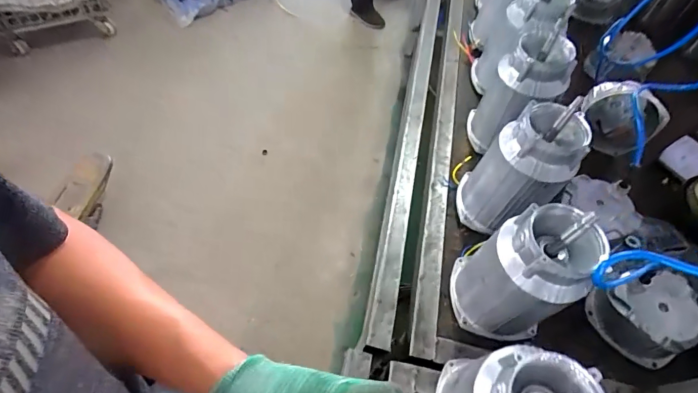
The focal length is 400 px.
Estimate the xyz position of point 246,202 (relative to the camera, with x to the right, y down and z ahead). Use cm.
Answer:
(-51.5, 2.7, 194.0)

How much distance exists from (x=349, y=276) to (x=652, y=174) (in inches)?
39.05

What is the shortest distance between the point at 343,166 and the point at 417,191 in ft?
3.527

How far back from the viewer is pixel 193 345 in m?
0.303

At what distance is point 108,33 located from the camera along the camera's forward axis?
2267mm

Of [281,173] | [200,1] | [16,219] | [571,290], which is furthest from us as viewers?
[200,1]

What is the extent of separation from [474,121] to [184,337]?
716 mm

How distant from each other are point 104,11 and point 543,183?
251.5cm

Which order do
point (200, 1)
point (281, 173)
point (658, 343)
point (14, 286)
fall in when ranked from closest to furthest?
1. point (14, 286)
2. point (658, 343)
3. point (281, 173)
4. point (200, 1)

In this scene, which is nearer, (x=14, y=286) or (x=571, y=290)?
(x=14, y=286)

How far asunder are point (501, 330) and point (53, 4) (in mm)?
2661

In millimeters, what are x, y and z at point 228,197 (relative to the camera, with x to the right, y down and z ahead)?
(-620, 2, 1990)

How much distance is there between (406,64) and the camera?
7.799 ft

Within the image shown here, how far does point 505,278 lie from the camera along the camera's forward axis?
19.61 inches

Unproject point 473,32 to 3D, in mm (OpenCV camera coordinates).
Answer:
(321, -429, 1056)

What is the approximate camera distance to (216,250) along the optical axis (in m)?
1.943

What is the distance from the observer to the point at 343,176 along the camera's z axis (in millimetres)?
1821

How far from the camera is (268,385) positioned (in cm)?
28.2

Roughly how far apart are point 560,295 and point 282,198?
4.900 ft

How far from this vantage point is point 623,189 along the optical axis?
2.305ft

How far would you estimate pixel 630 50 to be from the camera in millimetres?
961

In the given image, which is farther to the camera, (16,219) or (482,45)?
(482,45)
